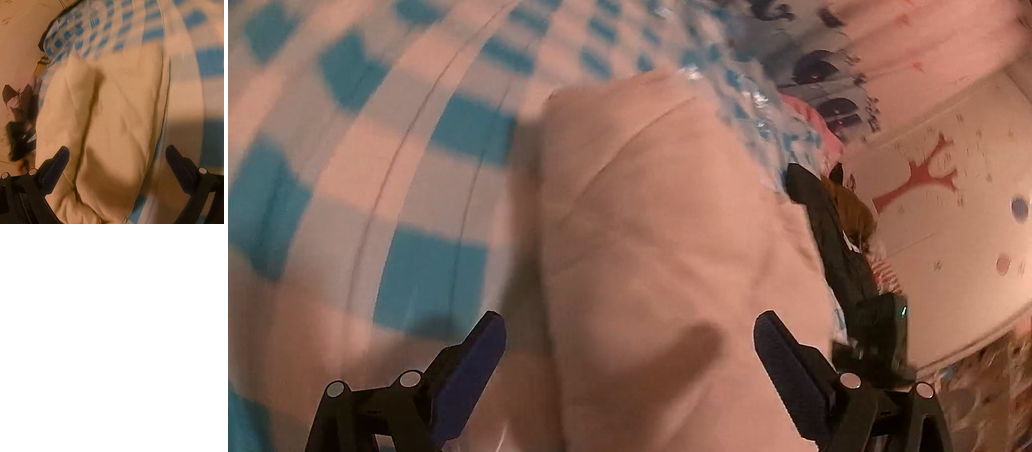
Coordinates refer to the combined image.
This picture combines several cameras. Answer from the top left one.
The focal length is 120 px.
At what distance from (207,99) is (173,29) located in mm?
186

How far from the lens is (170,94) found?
172 mm

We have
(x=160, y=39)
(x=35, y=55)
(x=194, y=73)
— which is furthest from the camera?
(x=35, y=55)

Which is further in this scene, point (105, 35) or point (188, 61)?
point (105, 35)

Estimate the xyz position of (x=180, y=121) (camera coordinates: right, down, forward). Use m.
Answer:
(0.100, 0.014, 0.149)

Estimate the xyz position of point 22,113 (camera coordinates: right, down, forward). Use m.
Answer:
(-0.512, 0.006, 0.526)

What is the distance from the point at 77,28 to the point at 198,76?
67.1 centimetres

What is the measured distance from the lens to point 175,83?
171 mm

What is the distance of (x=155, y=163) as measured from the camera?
0.151 metres

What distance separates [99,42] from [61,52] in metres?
0.356

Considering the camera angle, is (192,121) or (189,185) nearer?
(189,185)

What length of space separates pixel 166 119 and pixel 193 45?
0.501 ft

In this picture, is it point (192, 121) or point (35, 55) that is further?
point (35, 55)

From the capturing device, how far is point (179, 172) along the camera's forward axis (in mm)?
75

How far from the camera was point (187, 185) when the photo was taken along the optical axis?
0.196 ft

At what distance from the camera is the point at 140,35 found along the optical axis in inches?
10.61

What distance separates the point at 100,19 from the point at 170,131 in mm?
625

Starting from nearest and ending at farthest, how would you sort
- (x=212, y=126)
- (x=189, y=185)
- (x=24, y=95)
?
(x=189, y=185), (x=212, y=126), (x=24, y=95)

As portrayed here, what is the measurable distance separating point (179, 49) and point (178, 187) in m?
0.235

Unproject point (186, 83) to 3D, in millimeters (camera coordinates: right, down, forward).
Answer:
(119, -47, 157)

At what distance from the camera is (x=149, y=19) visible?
0.264m

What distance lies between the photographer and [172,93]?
16.9 centimetres

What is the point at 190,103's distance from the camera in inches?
5.72
